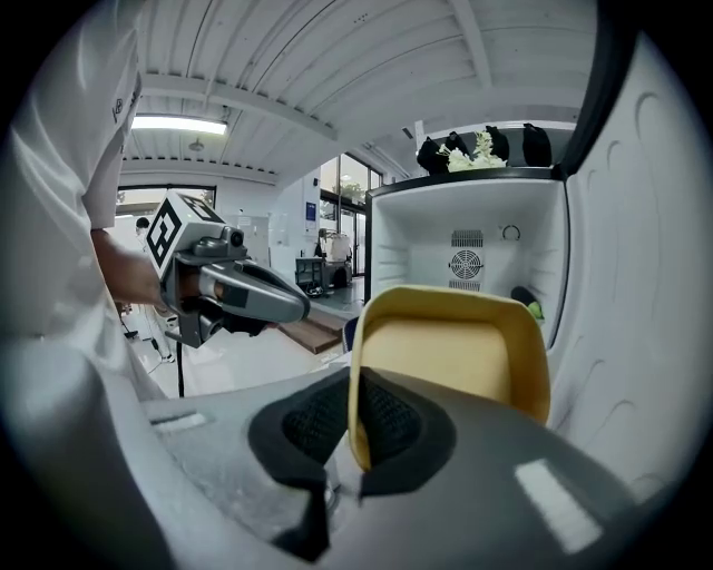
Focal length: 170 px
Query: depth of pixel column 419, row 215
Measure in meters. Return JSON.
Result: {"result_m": 0.461}
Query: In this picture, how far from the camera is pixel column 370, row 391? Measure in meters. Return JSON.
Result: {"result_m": 0.088}
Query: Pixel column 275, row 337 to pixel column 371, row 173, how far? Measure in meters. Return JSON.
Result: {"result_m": 6.305}
